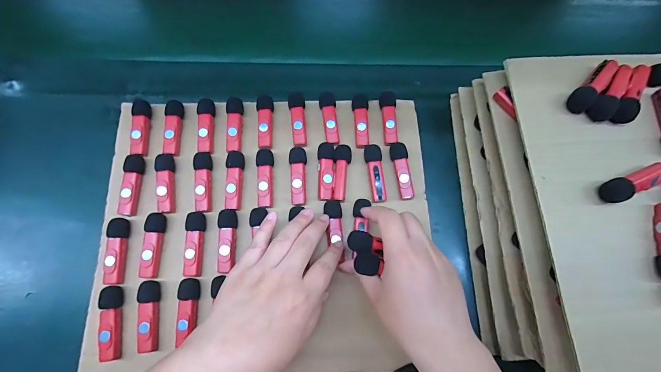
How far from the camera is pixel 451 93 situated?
0.398 metres

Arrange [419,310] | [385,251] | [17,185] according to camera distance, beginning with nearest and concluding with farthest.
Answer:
[419,310] < [385,251] < [17,185]

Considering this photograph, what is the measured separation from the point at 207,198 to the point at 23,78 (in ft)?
0.879

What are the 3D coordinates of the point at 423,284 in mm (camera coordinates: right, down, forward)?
(72, 76, 242)

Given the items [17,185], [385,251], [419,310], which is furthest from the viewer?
[17,185]

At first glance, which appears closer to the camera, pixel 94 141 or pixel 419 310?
pixel 419 310

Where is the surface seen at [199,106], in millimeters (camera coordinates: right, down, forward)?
(-150, -92, 360)

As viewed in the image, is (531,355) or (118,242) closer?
(531,355)

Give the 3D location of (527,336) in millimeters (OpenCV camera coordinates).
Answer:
(180, 137, 286)

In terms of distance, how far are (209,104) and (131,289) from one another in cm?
21.5

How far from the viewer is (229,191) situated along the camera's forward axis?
33.7 centimetres

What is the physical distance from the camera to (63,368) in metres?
0.295

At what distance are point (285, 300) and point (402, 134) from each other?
0.224 m

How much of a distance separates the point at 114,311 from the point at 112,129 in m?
0.201

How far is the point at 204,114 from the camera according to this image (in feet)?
1.180

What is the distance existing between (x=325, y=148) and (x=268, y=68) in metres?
0.138

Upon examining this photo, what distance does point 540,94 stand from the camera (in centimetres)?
30.1

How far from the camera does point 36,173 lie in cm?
34.6

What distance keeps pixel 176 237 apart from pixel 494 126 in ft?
1.164

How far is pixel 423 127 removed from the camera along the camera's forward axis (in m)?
0.382

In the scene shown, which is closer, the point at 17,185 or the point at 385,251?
the point at 385,251

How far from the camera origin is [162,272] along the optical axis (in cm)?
32.6

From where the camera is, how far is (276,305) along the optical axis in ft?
0.804
